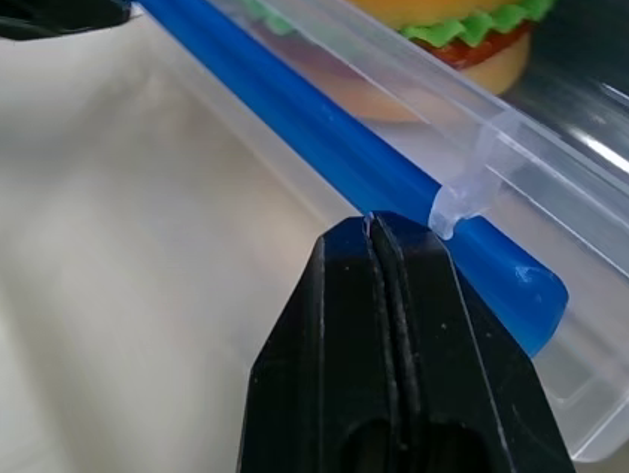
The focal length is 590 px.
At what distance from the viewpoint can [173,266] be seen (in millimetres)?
194

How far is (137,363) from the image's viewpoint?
0.168 metres

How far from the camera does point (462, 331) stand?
65 millimetres

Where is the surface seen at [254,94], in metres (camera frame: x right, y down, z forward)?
(-0.015, -0.035, 0.145)

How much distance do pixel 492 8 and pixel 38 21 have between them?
0.423 ft

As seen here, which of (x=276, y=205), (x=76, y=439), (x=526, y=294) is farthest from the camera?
(x=276, y=205)

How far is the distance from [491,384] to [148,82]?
242 mm

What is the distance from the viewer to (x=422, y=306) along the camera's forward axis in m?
0.067

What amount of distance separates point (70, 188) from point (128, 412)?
94mm

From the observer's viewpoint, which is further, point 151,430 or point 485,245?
point 151,430

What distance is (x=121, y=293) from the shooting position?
0.184m

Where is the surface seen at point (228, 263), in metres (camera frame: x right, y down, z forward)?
(-0.028, 0.008, 0.197)

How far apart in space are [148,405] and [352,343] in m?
0.111

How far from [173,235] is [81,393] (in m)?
0.062

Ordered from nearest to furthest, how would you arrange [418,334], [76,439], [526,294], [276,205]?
[418,334] → [526,294] → [76,439] → [276,205]

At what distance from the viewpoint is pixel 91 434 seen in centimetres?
15.2

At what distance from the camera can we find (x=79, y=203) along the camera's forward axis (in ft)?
0.687

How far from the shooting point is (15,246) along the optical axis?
19.2 centimetres

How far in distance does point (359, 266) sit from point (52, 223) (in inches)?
6.15

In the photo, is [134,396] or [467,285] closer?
[467,285]

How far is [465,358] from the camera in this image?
6.3 centimetres

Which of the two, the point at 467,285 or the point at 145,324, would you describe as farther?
the point at 145,324

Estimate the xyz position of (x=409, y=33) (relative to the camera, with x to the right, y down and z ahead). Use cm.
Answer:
(2.8, -6.0, 16.9)
